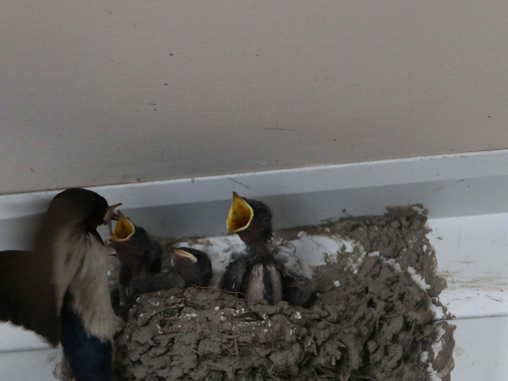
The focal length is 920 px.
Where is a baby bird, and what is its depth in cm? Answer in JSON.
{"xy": [259, 259], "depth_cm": 50.8}
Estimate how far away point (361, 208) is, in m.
0.526
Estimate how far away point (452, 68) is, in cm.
42.5
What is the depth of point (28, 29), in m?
0.405
